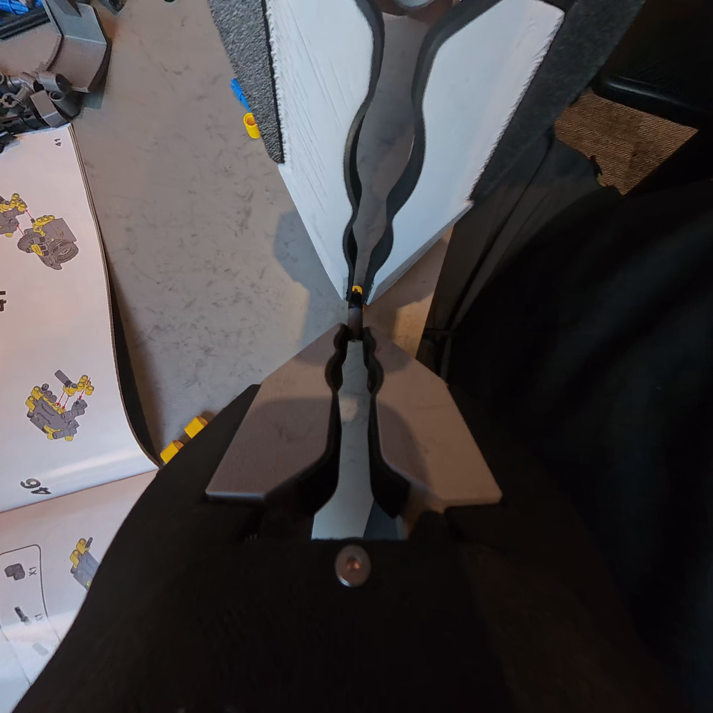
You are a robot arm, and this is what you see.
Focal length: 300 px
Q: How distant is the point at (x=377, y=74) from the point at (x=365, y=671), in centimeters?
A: The vector from the point at (x=365, y=671) to the point at (x=377, y=74) has a length of 11.6 cm.
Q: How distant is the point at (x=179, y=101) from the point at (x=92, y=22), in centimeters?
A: The vector from the point at (x=92, y=22) to the point at (x=179, y=101) has a length of 4.8 cm.
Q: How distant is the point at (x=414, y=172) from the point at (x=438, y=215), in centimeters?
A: The vector from the point at (x=438, y=215) to the point at (x=414, y=172) has a length of 1.5 cm.
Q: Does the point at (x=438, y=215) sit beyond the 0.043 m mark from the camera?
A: Yes.
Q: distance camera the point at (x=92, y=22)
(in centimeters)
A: The point at (x=92, y=22) sits 14.7 cm from the camera.
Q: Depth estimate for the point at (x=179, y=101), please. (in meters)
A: The point at (x=179, y=101) appears at a camera distance of 0.158 m.
